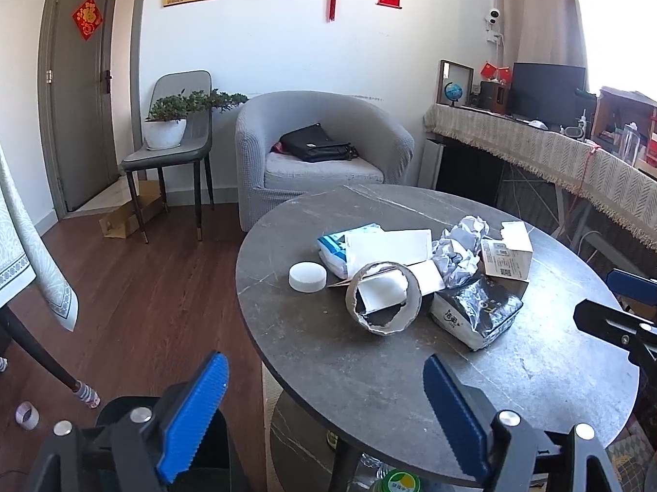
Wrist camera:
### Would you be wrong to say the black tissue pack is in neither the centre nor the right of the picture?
yes

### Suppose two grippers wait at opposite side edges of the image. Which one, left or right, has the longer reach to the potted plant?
right

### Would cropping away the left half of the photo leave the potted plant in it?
no

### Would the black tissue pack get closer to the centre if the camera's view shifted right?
yes

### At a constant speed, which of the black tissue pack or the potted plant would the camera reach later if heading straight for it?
the potted plant

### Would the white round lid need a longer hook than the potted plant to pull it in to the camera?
no

